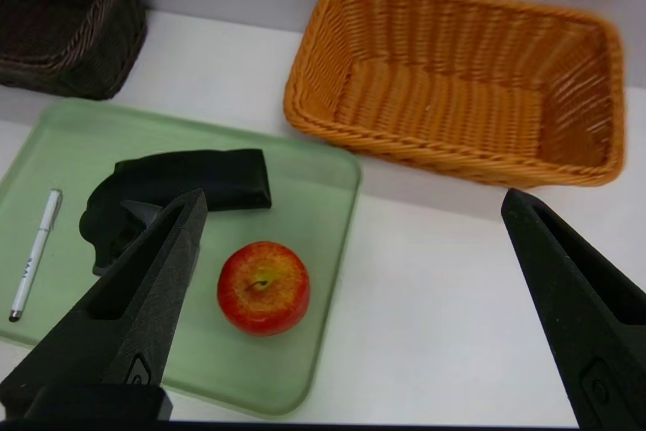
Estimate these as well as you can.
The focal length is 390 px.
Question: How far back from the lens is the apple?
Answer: 306 millimeters.

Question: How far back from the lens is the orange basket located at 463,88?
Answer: 443 millimeters.

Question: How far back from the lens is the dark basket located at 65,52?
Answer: 371 millimeters.

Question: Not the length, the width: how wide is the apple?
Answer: 73 millimeters.

